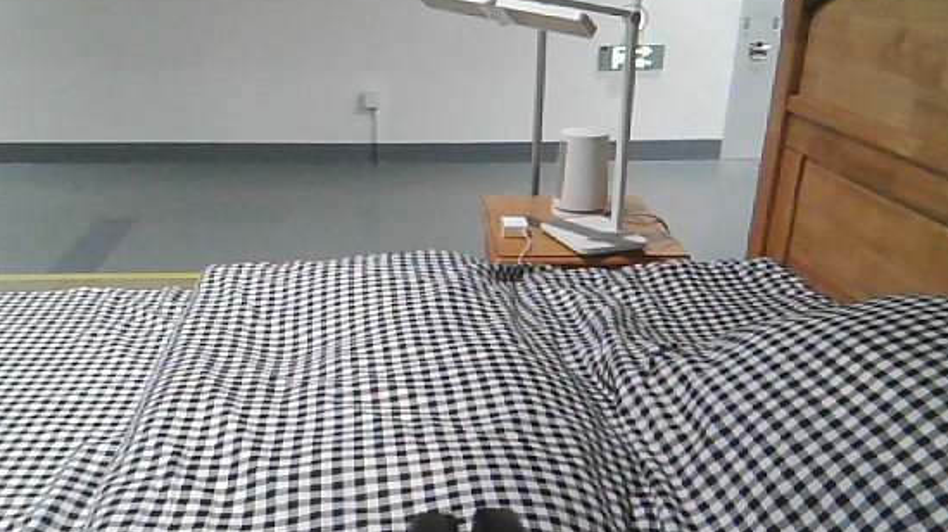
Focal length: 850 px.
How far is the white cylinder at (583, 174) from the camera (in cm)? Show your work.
Actual span ≈ 17.6 cm
Endpoints: (579, 210), (588, 130)
Apparent span = √((588 - 579)² + (210 - 130)²) = 81 px
Distance = focal length · actual span / apparent span = 850 · 17.6 / 81 = 184.7 cm
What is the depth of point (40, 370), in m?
1.215
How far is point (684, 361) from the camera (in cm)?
102.0
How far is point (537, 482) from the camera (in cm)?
79.8
